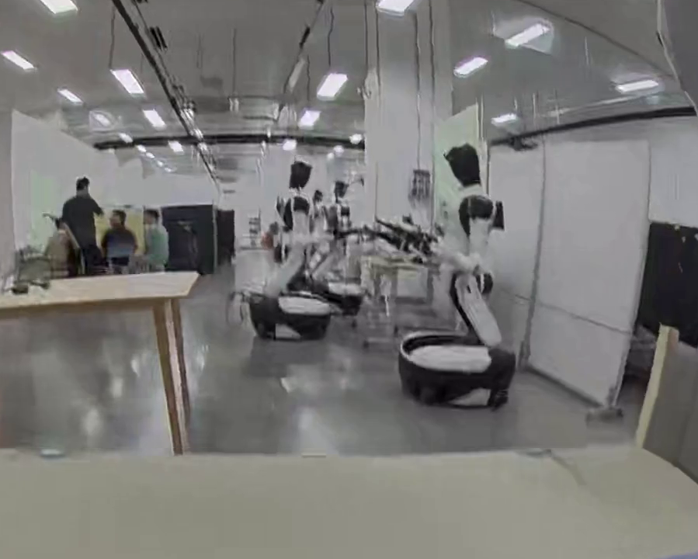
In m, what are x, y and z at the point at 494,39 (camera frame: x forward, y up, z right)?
(7.153, 4.378, 2.688)

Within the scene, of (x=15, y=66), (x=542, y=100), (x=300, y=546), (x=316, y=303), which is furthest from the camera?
(x=542, y=100)

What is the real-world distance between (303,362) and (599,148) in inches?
106.33

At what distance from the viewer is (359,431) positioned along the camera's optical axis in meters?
2.203

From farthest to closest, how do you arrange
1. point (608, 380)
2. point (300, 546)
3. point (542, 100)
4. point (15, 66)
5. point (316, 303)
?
1. point (542, 100)
2. point (15, 66)
3. point (316, 303)
4. point (608, 380)
5. point (300, 546)

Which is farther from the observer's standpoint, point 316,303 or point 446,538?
point 316,303

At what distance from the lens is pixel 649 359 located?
3.184 meters

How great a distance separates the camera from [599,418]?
8.464 feet

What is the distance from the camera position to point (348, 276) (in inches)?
208.88

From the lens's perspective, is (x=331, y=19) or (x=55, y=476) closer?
(x=55, y=476)

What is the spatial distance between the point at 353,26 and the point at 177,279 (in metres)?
6.363

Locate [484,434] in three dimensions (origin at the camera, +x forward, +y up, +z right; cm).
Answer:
(225.4, -79.7, 76.0)

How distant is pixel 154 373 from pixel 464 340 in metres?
2.179

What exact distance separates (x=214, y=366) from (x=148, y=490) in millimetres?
2406

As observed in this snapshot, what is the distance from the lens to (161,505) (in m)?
0.730

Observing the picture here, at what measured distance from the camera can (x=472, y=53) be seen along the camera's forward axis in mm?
7701

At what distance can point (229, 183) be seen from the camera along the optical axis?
785.1 cm

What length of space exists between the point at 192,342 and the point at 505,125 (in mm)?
8194

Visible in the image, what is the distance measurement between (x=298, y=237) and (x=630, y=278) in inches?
99.79

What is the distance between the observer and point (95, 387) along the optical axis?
2.591m

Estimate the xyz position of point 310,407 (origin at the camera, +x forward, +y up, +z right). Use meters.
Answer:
(2.472, -0.734, -0.218)

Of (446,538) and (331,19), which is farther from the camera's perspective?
(331,19)

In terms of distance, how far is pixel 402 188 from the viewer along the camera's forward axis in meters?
5.960
